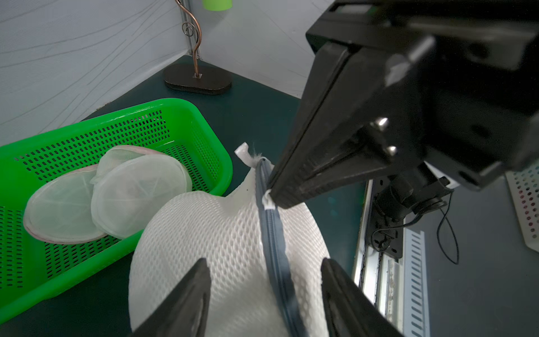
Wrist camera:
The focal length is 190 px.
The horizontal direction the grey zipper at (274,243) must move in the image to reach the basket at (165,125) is left.
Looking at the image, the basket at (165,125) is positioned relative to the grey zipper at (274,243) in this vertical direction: up.
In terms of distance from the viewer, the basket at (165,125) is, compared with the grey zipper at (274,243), farther.
